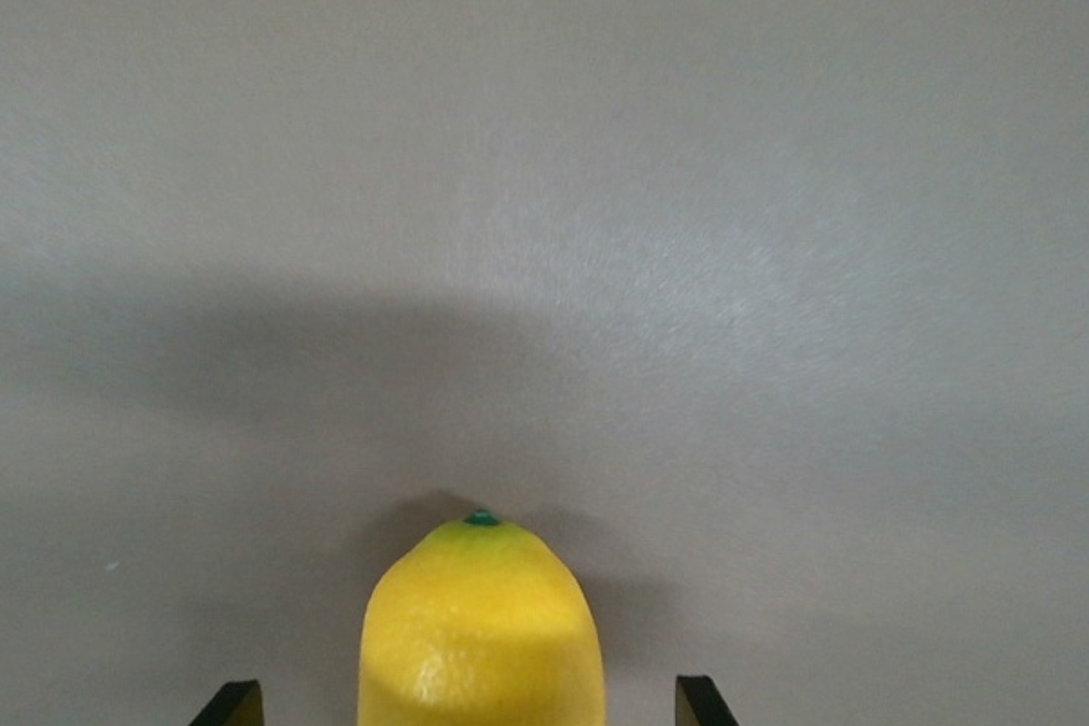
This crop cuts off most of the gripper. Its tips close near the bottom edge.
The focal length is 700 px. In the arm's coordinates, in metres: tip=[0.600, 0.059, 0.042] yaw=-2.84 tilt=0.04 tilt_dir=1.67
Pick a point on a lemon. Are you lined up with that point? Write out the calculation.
Lemon: at (481, 687)
Where the gripper would land: (469, 690)
Offset right in the picture ≈ 0.004 m
Offset up in the picture ≈ 0.010 m
Picture right, in the arm's axes = (cos(yaw), sin(yaw)) = (cos(-2.84), sin(-2.84)) = (-0.955, -0.297)
Picture up, in the arm's axes = (-sin(yaw), cos(yaw)) = (0.297, -0.955)
Move = offset right × picture right + offset up × picture up = 0.004 × (-0.955, -0.297) + 0.010 × (0.297, -0.955) = (-0.001, -0.011) m
New position = tip + move = (0.600, 0.059) + (-0.001, -0.011) = (0.599, 0.048) m
Distance to move = √((-0.001)² + (-0.011)²) = 0.011 m
Lined up (within 0.02 m)? 0.011 < 0.02, so yes
